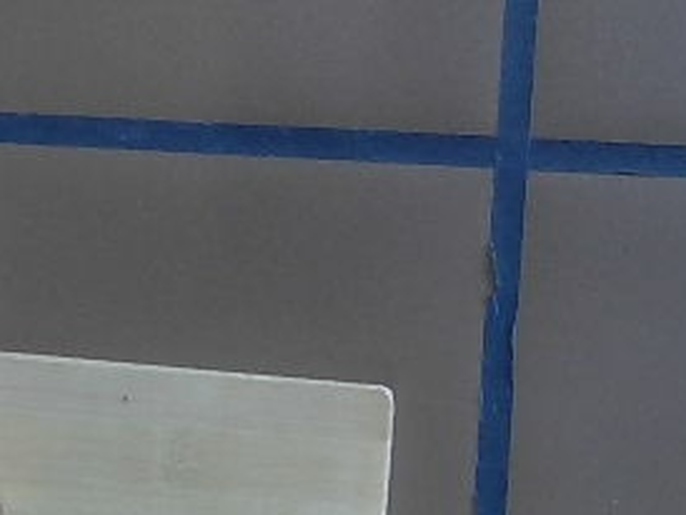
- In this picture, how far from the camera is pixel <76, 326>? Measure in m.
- 0.369 metres.
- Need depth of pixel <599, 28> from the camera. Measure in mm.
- 359 millimetres.
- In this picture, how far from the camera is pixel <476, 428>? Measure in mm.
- 355 millimetres.
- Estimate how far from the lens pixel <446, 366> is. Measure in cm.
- 35.7 centimetres.
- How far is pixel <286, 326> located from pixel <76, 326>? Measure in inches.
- 2.7 inches.
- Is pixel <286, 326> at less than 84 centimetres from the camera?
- Yes.
